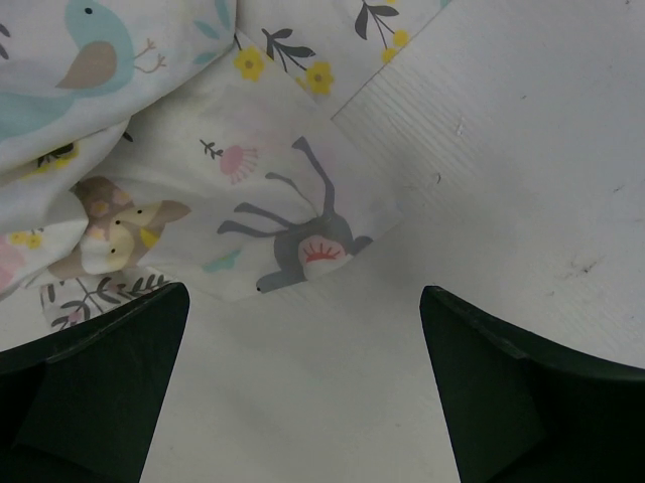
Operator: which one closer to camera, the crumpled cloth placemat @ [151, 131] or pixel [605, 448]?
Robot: I'd say pixel [605, 448].
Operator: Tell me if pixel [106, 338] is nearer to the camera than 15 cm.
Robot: yep
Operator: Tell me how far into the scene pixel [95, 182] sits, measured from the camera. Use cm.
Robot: About 19.2 cm.
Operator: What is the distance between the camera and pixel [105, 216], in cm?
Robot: 18.8 cm or so.
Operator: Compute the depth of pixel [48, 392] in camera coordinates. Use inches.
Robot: Maybe 2.9 in.
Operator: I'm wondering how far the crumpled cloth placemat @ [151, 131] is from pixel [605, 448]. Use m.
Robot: 0.212 m or so.
